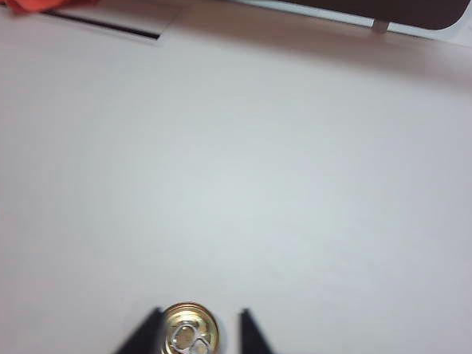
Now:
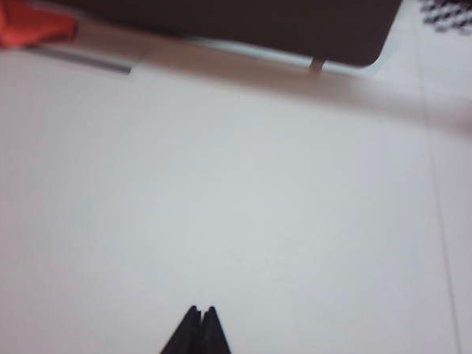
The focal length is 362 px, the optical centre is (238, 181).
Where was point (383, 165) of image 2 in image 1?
[463, 157]
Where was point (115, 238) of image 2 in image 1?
[136, 245]
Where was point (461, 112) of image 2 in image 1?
out of view
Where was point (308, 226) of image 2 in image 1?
[367, 236]
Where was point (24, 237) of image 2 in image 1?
[37, 240]
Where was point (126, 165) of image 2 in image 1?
[151, 154]
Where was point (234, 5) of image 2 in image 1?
out of view
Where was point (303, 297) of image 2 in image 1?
[358, 332]
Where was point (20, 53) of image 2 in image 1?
[39, 19]
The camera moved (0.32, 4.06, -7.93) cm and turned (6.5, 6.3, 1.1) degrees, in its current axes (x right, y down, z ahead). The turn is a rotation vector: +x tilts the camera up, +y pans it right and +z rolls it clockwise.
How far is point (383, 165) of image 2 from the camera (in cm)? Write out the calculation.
Match in image 1: (463, 157)
Lens distortion: small
Without the rotation = (463, 157) rotated by (-6.5, -6.3, -1.1) degrees = (411, 195)
Parallax in y = 195 - 165 = 30 px
Pixels from centre = 195 - 181 = 14 px
Depth = (focal length * move down - pixels from centre * move ahead) / parallax = (362 * 4.06 - 14 * (-7.93)) / 30 = (1469.72 - (-111.02)) / 30 = 1580.74 / 30 = 52.7 cm
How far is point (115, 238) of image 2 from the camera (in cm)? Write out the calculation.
Match in image 1: (136, 245)
Lens distortion: small
Without the rotation = (136, 245) rotated by (-6.5, -6.3, -1.1) degrees = (90, 294)
Parallax in y = 294 - 238 = 56 px
Pixels from centre = 294 - 181 = 113 px
Depth = (focal length * move down - pixels from centre * move ahead) / parallax = (362 * 4.06 - 113 * (-7.93)) / 56 = (1469.72 - (-896.09)) / 56 = 2365.81 / 56 = 42.2 cm
